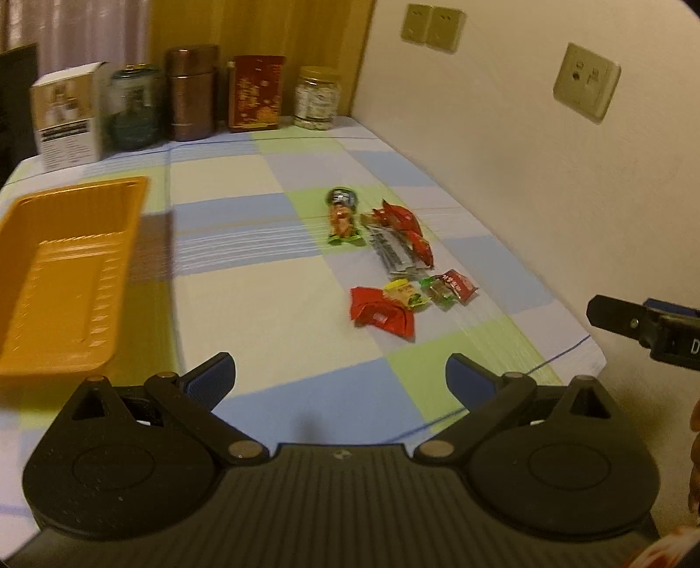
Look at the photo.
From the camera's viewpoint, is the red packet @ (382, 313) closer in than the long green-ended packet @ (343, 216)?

yes

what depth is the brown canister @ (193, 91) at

501 mm

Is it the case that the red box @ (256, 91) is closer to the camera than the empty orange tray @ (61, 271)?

no

